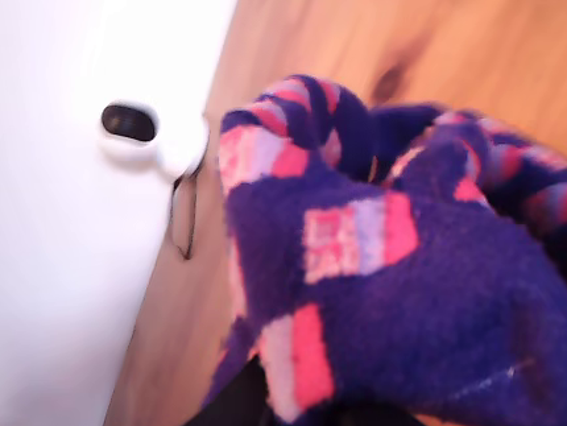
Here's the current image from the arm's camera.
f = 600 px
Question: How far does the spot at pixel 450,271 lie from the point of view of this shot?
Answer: approx. 96 mm

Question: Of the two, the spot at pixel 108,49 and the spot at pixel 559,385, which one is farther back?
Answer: the spot at pixel 108,49

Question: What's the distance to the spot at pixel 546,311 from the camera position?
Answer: approx. 94 mm

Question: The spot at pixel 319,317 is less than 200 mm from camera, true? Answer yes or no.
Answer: yes

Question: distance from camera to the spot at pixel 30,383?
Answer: approx. 825 mm

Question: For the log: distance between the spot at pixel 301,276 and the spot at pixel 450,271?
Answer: approx. 24 mm

